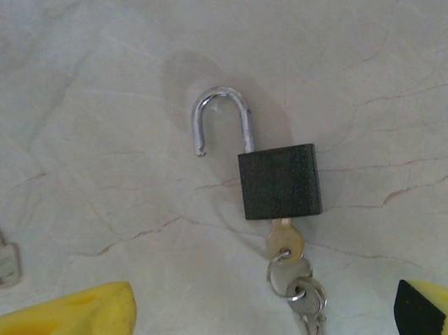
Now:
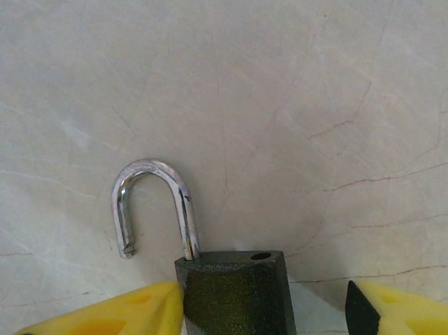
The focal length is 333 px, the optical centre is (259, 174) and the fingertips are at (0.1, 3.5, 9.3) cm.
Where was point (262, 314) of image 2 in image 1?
[302, 178]
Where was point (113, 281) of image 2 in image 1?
[200, 171]
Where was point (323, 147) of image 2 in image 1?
[353, 75]
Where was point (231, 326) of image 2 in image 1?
[280, 189]
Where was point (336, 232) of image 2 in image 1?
[361, 134]
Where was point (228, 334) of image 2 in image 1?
[278, 195]
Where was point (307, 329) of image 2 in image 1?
[335, 204]
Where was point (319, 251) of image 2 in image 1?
[347, 147]
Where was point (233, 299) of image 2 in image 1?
[283, 169]
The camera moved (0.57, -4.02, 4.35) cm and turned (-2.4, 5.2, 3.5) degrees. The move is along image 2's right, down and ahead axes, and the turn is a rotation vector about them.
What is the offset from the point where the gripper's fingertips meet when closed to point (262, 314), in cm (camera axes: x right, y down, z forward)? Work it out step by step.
Same point in image 1: (302, 178)
Lens distortion: small
With the camera's turn undone = (302, 178) rotated by (2.4, -5.2, -3.5) degrees = (271, 162)
Parallax in y = 162 - 314 = -152 px
Pixels from centre = 162 - 174 = -12 px
Depth = (focal length × move down - pixels from centre × move ahead) / parallax = (333 × (-4.02) - (-12) × 4.35) / (-152) = (-1338.66 - (-52.2)) / (-152) = -1286.46 / (-152) = 8.5 cm
Right of the camera = (x - centre x) × depth / focal length = (262 - 259) × 8.5 / 333 = 0.1 cm
Down from the camera = (y - centre y) × depth / focal length = (314 - 174) × 8.5 / 333 = 3.6 cm
From the fingertips = (right, down, depth) - fingertips = (0.1, 3.6, 8.5) - (0.1, 3.5, 9.3) = (0.0, 0.1, -0.8) cm
Would the fingertips close on that exact spot? yes
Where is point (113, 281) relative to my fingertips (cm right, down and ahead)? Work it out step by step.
Same point in image 1: (200, 171)
Lens distortion: small
With the camera's turn undone = (200, 171) rotated by (2.4, -5.2, -3.5) degrees = (168, 161)
Parallax in y = 161 - 281 = -120 px
Pixels from centre = 161 - 174 = -13 px
Depth = (focal length × move down - pixels from centre × move ahead) / parallax = (333 × (-4.02) - (-13) × 4.35) / (-120) = (-1338.66 - (-56.55)) / (-120) = -1282.11 / (-120) = 10.7 cm
Right of the camera = (x - centre x) × depth / focal length = (113 - 259) × 10.7 / 333 = -4.7 cm
Down from the camera = (y - centre y) × depth / focal length = (281 - 174) × 10.7 / 333 = 3.4 cm
From the fingertips = (right, down, depth) - fingertips = (-4.7, 3.4, 10.7) - (0.1, 3.5, 9.3) = (-4.8, -0.1, 1.4) cm
Would the fingertips close on that exact spot? maybe
